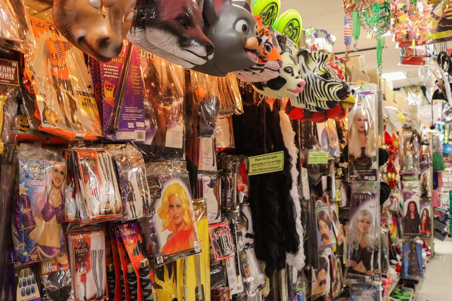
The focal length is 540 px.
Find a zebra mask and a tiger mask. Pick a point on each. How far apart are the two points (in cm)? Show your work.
Zebra mask: pixel (319, 90), depth ≈ 207.4 cm
Tiger mask: pixel (264, 58), depth ≈ 171.3 cm
Offset across the image ≈ 24.5 cm
Depth offset = 207.4 - 171.3 = 36.1 cm
Distance = sqrt(offset across the image^2 + depth offset^2) = sqrt(24.5^2 + 36.1^2) = 43.6 cm
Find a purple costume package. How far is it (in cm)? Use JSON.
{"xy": [40, 203], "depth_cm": 145.1}
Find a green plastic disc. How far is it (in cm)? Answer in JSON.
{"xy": [289, 25], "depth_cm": 208.3}
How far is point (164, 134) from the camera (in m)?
1.808
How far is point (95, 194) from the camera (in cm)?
151.0
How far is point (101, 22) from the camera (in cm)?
121.1
